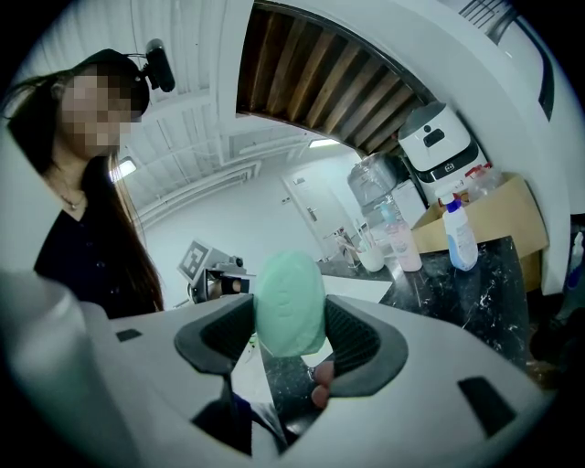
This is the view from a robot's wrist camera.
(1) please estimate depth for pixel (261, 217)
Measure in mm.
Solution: Roughly 2532 millimeters from the viewpoint.
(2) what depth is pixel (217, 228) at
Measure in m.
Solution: It's roughly 2.235 meters from the lens.
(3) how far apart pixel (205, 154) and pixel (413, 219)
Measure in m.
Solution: roughly 2.678 meters
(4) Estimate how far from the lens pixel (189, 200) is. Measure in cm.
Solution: Around 208.7 centimeters.
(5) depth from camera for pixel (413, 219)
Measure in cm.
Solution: Looks like 75.8 centimeters.
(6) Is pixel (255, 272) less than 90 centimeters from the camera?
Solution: no
